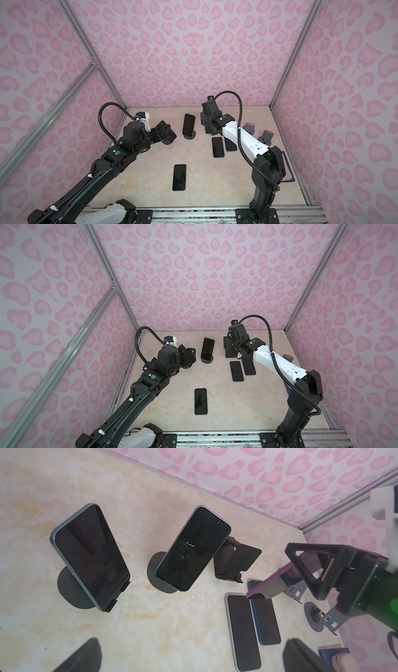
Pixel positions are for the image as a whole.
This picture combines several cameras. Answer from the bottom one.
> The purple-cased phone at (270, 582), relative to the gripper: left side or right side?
Right, I think.
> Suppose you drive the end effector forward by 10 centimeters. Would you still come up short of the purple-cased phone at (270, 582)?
yes
